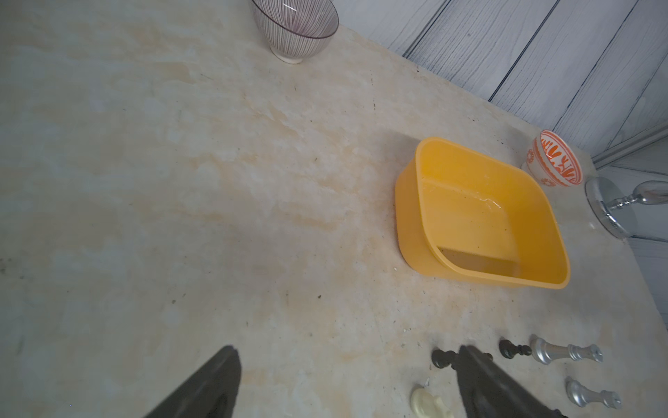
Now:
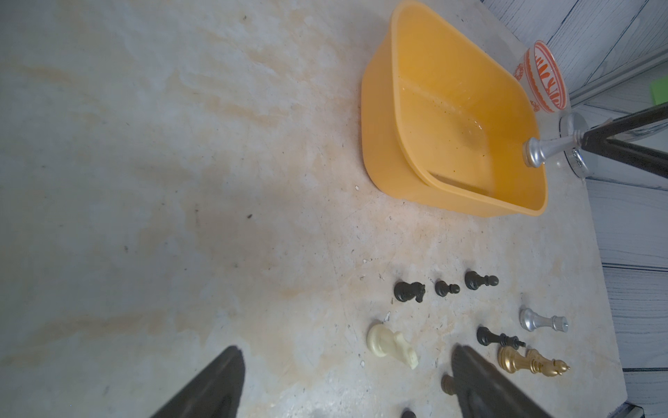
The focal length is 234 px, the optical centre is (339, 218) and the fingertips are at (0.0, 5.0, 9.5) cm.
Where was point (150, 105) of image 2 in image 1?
[262, 226]
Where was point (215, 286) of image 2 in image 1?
[297, 350]
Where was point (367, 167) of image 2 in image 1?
[402, 251]
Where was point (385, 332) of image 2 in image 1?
[426, 396]
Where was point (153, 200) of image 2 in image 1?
[263, 289]
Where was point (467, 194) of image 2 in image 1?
[485, 276]
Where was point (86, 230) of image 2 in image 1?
[227, 311]
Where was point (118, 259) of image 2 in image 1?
[243, 330]
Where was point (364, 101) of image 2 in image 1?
[397, 202]
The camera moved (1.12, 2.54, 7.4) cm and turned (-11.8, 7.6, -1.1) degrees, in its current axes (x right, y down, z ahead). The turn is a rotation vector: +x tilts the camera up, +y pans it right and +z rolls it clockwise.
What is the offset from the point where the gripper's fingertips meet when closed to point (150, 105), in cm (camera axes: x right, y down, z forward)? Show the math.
In image 1: (262, 226)
Lens distortion: small
With the camera's turn undone = (262, 226) rotated by (11.8, -7.6, 1.1) degrees = (225, 175)
Parallax in x = 225 - 150 = 75 px
Pixels from centre = 225 - 339 = -114 px
Depth = (focal length · move right - pixels from centre · move ahead) / parallax = (234 · 1.12 - (-114) · 7.4) / 75 = (262.08 - (-843.6)) / 75 = 1105.68 / 75 = 14.7 cm
Right of the camera ≈ -12.0 cm
Down from the camera ≈ -6.7 cm
Offset = (right, down, depth) - fingertips = (-12.0, -6.7, 14.7) - (0.0, 5.0, 9.5) = (-12.0, -11.7, 5.2) cm
Between the fingers? no
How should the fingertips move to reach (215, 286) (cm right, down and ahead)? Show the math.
In image 1: (297, 350)
Lens distortion: small
With the camera's turn undone = (297, 350) rotated by (11.8, -7.6, 1.1) degrees = (267, 294)
Parallax in x = 267 - 215 = 52 px
Pixels from centre = 267 - 339 = -72 px
Depth = (focal length · move right - pixels from centre · move ahead) / parallax = (234 · 1.12 - (-72) · 7.4) / 52 = (262.08 - (-532.8)) / 52 = 794.88 / 52 = 15.3 cm
Right of the camera ≈ -8.2 cm
Down from the camera ≈ 4.2 cm
Offset = (right, down, depth) - fingertips = (-8.2, 4.2, 15.3) - (0.0, 5.0, 9.5) = (-8.2, -0.8, 5.8) cm
Between the fingers? no
